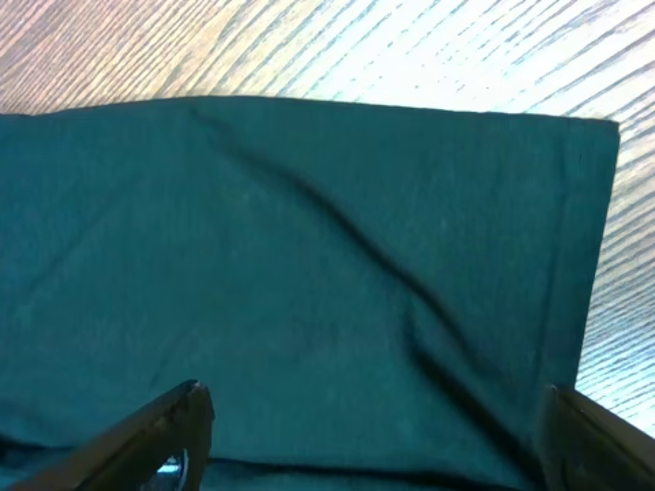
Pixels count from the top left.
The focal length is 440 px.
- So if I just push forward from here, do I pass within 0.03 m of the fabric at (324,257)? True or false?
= false
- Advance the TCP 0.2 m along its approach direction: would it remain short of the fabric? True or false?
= false
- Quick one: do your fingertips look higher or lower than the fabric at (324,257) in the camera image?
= lower
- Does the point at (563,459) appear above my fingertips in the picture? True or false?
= false
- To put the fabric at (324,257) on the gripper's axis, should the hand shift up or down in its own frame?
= down
